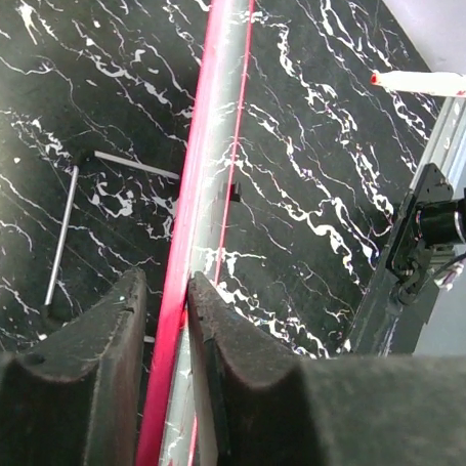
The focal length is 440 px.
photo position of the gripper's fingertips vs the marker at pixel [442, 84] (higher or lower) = lower
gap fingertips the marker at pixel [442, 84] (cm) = 15.2
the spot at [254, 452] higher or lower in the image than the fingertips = lower
